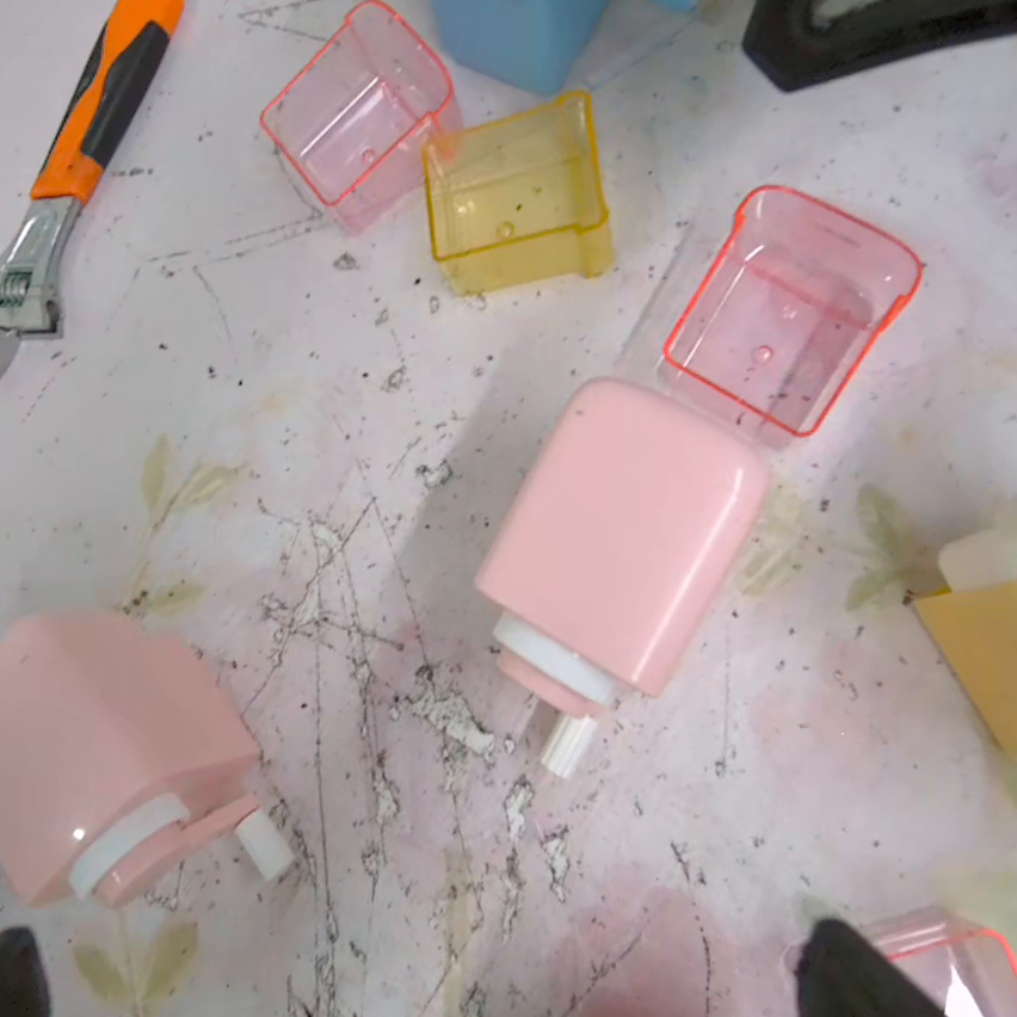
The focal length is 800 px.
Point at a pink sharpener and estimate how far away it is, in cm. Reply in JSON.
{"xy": [93, 749], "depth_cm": 21.8}
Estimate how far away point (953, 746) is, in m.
0.238
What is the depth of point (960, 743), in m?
0.237
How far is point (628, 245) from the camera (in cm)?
28.9
